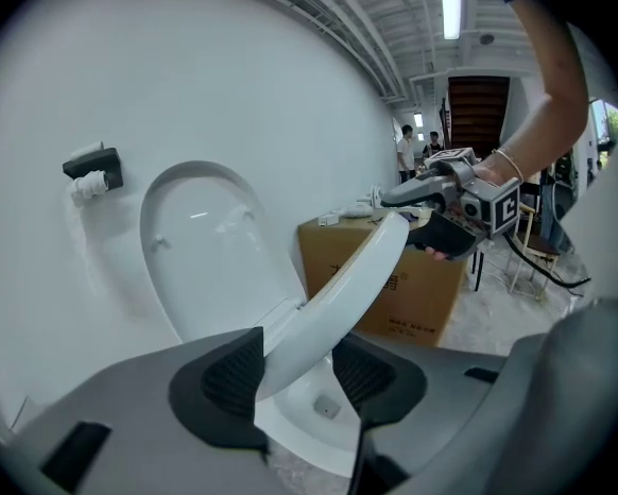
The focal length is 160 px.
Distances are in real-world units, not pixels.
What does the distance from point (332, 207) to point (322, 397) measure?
3.764ft

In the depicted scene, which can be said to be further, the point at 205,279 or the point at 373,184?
the point at 373,184

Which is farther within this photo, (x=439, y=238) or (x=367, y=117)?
(x=367, y=117)

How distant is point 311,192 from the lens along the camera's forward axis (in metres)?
0.993

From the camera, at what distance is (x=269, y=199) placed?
75.2 centimetres

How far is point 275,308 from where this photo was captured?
496 millimetres

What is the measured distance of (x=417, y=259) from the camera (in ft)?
1.812

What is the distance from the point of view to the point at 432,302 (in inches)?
22.15

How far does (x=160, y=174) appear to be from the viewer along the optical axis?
25.5cm

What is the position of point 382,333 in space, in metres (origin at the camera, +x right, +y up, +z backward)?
(0.409, -0.463, -0.774)

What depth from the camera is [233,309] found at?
0.388 metres

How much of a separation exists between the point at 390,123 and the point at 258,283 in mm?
4041

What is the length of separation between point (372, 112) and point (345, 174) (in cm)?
159.8

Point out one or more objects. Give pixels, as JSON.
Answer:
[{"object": "bowl", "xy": [313, 432]}, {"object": "toilet seat", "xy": [356, 284]}]

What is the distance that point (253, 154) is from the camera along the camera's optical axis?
2.135 feet

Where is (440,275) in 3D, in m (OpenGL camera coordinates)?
(0.501, -0.103, -0.517)

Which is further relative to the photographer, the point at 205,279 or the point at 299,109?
the point at 299,109

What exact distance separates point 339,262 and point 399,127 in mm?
4657
